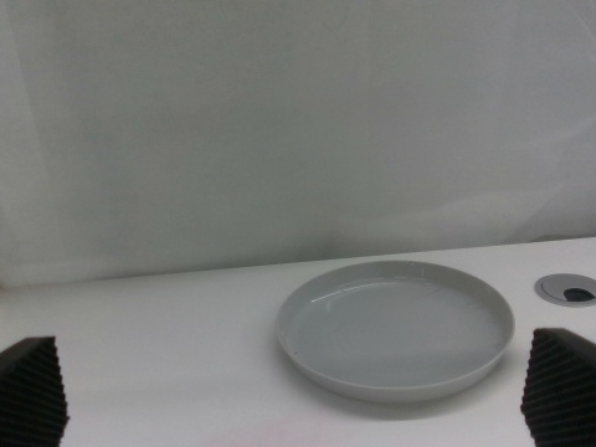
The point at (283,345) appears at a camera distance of 43 centimetres.
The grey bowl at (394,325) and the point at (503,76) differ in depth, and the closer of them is the grey bowl at (394,325).
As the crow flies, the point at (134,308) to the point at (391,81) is 34 centimetres.
